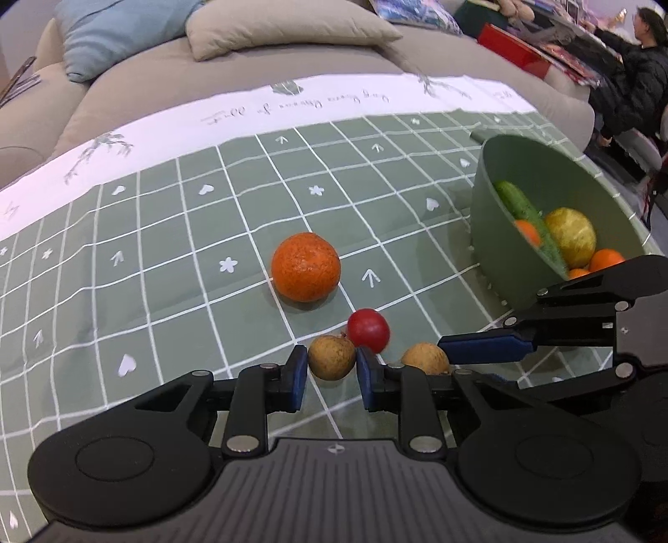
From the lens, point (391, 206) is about 278 mm away.
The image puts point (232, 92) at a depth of 399 mm.
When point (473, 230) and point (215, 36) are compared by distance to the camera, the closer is point (473, 230).
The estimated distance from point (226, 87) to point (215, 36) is 173 mm.
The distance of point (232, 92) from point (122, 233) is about 299 mm.
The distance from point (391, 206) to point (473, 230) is 81 mm.
